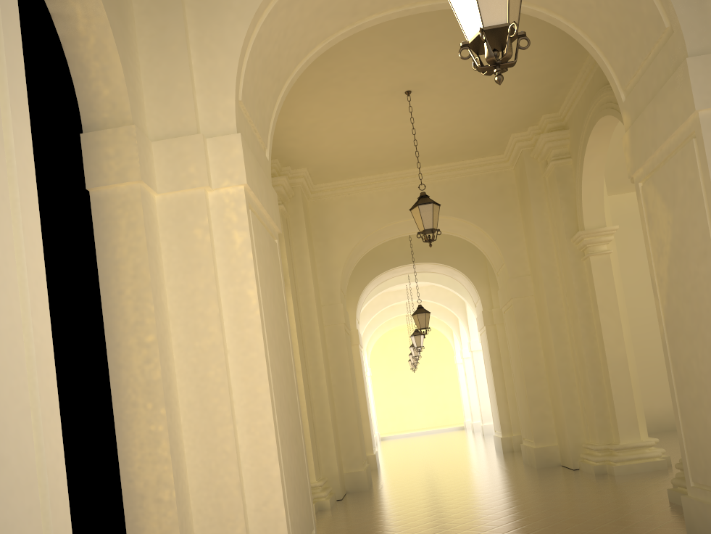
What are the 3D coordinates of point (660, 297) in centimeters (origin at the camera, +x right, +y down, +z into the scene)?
(292, 29, 609)

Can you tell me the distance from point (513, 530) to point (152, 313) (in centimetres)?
498

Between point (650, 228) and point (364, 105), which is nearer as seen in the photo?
point (650, 228)

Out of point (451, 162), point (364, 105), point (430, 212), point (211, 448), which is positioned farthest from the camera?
point (451, 162)

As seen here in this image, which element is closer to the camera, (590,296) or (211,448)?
(211,448)

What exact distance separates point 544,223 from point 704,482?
775 centimetres

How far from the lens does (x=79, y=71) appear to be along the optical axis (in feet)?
16.7

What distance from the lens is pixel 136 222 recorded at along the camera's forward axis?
489cm

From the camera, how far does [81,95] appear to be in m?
5.09

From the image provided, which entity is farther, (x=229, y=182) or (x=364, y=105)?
(x=364, y=105)

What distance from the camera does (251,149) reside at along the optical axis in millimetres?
5952

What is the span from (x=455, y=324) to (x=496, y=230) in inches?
686

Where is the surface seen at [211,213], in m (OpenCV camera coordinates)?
(-1.16, -0.42, 5.28)

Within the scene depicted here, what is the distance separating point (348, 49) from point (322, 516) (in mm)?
7146

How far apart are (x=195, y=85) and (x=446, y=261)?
13.4 meters

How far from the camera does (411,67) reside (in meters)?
10.0

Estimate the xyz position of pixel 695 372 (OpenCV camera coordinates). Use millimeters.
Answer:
(2982, 918, 5483)

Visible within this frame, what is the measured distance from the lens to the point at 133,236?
4.86 metres

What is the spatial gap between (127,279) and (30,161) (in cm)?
288

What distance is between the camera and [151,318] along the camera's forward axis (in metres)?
4.72

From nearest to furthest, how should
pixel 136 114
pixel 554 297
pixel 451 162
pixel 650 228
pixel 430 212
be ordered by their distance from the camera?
pixel 136 114 → pixel 650 228 → pixel 430 212 → pixel 554 297 → pixel 451 162

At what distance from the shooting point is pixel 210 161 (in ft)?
17.5

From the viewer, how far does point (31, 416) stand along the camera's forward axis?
1.79m
